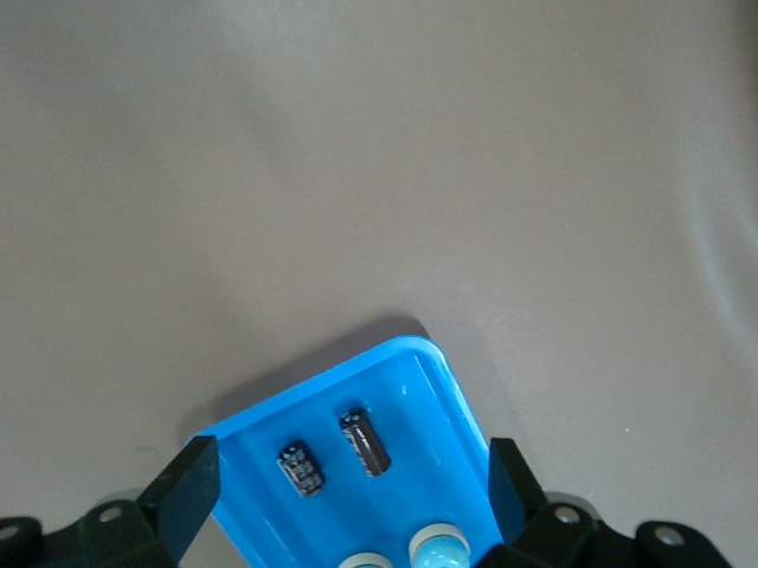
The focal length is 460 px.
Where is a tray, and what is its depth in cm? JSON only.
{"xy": [457, 398], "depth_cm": 42.5}
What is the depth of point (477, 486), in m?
0.48
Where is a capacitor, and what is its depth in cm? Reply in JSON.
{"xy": [365, 440], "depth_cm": 42.8}
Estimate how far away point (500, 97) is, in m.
0.39
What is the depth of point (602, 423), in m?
0.48
